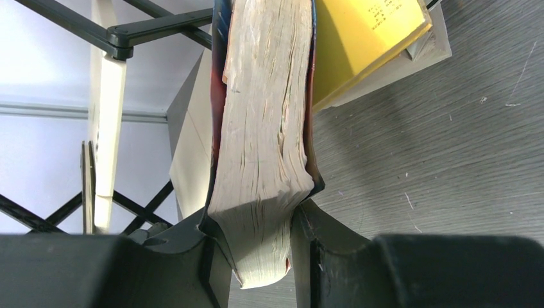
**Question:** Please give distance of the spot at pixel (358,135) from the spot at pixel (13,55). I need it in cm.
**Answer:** 74.9 centimetres

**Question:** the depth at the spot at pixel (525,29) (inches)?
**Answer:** 7.5 inches

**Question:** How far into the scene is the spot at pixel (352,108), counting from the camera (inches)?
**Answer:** 12.3 inches

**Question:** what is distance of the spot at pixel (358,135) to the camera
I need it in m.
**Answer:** 0.307 metres

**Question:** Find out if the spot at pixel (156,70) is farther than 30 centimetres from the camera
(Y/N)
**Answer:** Y

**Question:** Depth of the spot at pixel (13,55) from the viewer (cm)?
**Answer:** 60.3 centimetres

